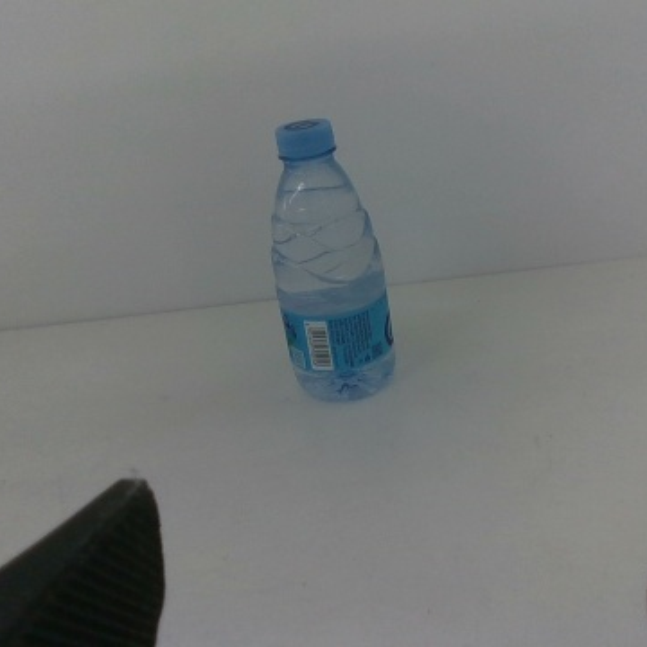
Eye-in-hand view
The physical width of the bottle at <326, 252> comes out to 6cm.
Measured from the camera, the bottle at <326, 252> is 45cm away.
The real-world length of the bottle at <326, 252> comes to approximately 16cm.
